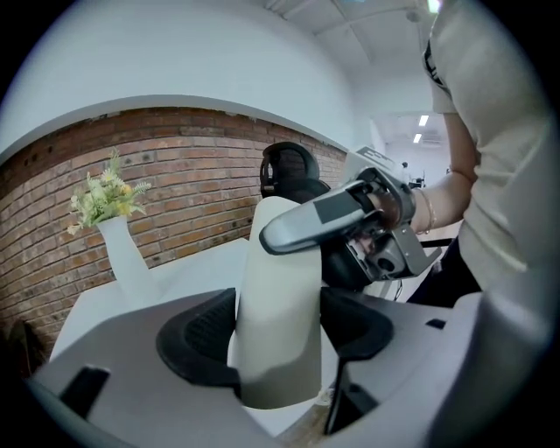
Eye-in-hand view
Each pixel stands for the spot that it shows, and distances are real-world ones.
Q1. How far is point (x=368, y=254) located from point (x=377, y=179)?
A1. Somewhere around 7.8 cm.

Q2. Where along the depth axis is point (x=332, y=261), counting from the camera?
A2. Looks like 13.1 cm.

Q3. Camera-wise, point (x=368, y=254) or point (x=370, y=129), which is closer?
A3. Point (x=368, y=254).

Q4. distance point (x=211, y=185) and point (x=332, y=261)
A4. Around 69.4 cm.

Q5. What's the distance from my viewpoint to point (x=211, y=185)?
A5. 63.6 cm.

